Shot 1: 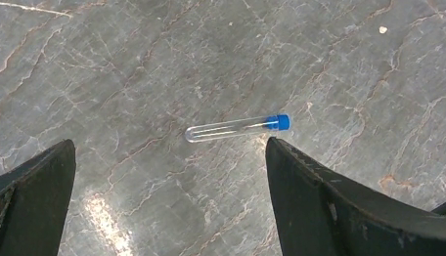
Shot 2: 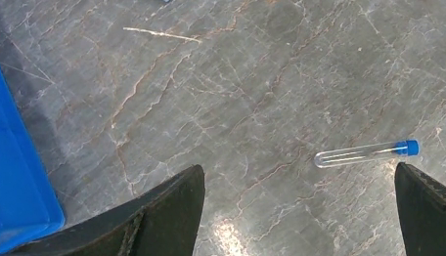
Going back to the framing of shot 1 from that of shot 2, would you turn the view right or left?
right
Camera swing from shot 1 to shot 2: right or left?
left
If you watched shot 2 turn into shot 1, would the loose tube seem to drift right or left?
left
